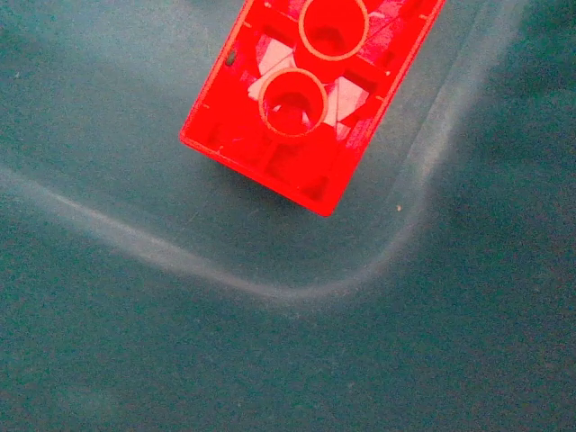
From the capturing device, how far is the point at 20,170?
0.088m

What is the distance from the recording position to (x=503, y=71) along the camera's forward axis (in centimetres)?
8.7

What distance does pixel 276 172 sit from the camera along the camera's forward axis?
0.074m

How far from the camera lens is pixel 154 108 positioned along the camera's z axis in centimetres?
8.7

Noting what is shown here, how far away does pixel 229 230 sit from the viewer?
0.090 meters

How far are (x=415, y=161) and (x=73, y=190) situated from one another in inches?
3.45

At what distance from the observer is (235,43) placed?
0.064 meters

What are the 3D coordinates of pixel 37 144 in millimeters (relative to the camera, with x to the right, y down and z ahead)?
(-61, -19, 88)

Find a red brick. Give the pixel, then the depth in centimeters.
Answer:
(310, 90), 6.6 centimeters

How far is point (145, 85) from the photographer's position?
0.087 metres

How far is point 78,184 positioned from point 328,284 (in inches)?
2.69

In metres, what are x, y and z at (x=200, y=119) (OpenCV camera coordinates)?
(-0.015, -0.018, 0.065)

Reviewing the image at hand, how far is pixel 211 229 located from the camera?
90mm

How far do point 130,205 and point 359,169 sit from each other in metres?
0.059

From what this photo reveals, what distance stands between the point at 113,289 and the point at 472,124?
92mm
